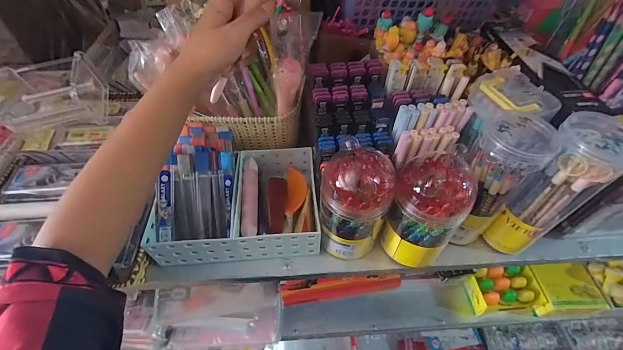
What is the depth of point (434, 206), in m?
0.304
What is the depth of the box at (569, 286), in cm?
68.4
